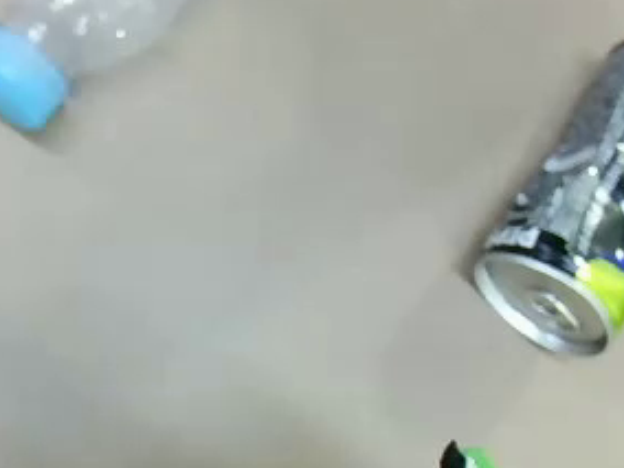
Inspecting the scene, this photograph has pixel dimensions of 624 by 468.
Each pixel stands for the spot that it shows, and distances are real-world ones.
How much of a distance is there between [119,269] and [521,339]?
0.144m

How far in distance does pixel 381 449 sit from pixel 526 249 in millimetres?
81

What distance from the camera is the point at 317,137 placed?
0.901ft

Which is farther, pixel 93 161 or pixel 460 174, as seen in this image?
pixel 460 174

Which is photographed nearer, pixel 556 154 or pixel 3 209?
pixel 3 209

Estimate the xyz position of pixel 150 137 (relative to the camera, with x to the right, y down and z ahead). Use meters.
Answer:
(-0.052, -0.032, 0.259)

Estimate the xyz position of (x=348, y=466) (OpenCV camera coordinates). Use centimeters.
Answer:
(1.3, 7.6, 25.8)

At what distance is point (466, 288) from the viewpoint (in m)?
0.280

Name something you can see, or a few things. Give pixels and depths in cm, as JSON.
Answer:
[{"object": "dark black-blue can", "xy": [594, 205], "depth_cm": 24.9}]

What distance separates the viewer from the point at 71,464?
0.234 meters

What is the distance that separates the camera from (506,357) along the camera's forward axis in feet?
0.919

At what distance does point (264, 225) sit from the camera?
0.264m

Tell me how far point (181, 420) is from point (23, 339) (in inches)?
2.21

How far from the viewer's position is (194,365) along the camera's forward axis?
25.0 centimetres

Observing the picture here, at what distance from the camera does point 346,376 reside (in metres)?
0.262

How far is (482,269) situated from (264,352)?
0.258ft

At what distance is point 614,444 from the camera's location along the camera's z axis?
28.7cm
